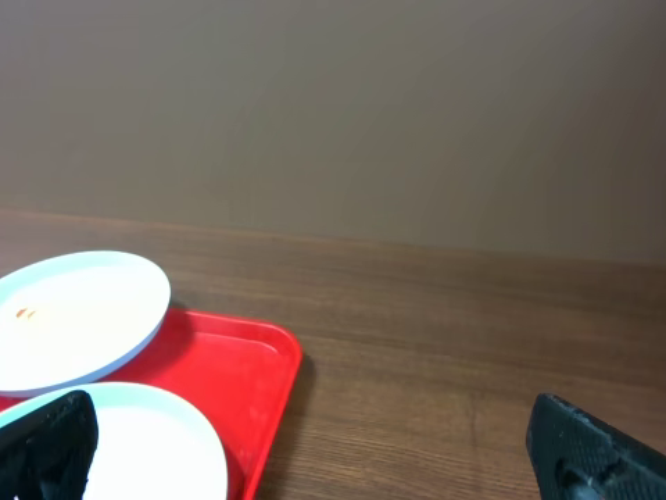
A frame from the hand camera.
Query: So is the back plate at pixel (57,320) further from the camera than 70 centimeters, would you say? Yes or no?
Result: no
